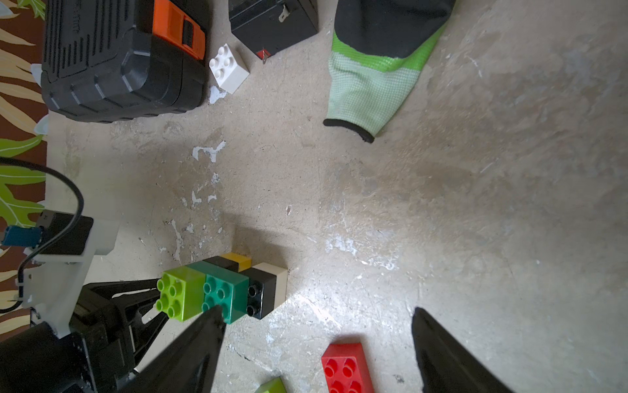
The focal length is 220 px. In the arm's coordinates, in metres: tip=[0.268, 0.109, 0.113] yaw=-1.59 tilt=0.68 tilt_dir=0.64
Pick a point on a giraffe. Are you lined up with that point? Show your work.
Giraffe: at (221, 292)
Spot straight below the gripper: (368, 266)
Gap right in the image: about -0.105 m
Gap up in the image: about -0.018 m
Image right, in the arm's axes = (cos(yaw), sin(yaw)) = (cos(-1.59), sin(-1.59)) = (-0.019, -1.000)
Image up, in the arm's axes = (-sin(yaw), cos(yaw)) = (1.000, -0.019)
Move = gap right * image right + gap up * image up = -0.105 * (-0.019, -1.000) + (-0.018) * (1.000, -0.019) = (-0.016, 0.105) m
New position = tip + move = (0.268, 0.109) + (-0.016, 0.105) = (0.252, 0.214) m
Distance to move = sqrt((-0.016)^2 + 0.105^2) = 0.106 m
Lined up (within 0.02 m)? 0.106 >= 0.02, so no
